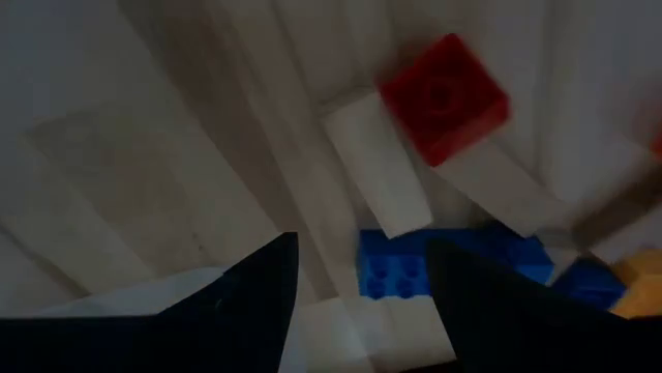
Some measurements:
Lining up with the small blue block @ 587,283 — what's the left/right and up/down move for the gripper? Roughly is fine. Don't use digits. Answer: right thirteen centimetres and down six centimetres
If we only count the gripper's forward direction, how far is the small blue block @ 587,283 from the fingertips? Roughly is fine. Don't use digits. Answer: six centimetres
